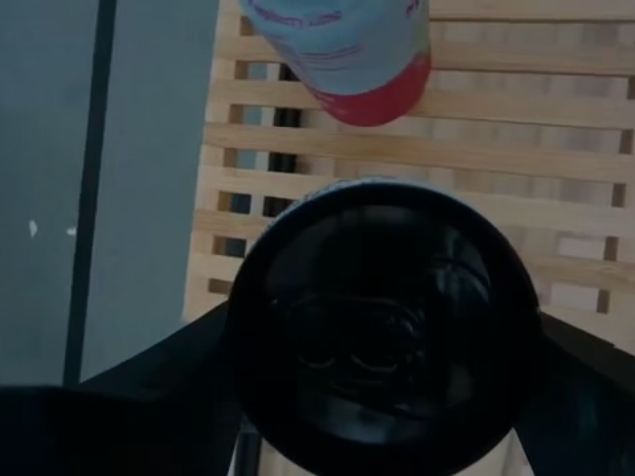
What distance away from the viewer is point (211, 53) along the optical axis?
1390mm

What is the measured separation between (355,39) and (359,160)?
4.12 inches

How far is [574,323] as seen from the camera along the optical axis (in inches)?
8.21

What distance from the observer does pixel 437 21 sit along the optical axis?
0.23 metres

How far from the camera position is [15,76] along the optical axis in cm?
163.1

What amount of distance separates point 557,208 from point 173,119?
1403mm

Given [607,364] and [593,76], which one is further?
[593,76]

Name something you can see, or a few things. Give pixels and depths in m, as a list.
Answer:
- dark-topped can (382, 325): 0.080 m
- red-based can (340, 60): 0.150 m

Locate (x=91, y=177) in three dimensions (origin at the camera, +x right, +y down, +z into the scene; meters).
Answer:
(-0.777, -0.208, 1.522)

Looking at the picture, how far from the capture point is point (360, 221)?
3.11 inches

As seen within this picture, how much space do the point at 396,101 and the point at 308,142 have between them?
0.06 metres

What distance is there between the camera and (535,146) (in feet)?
0.70

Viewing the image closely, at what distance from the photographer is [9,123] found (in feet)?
5.36

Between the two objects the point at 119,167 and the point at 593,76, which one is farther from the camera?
the point at 119,167

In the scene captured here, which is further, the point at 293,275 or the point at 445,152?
the point at 445,152

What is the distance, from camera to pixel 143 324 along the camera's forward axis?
4.778 ft

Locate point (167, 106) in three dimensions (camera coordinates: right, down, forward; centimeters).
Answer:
(-49.0, -43.2, 143.6)

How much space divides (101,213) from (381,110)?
1.51m
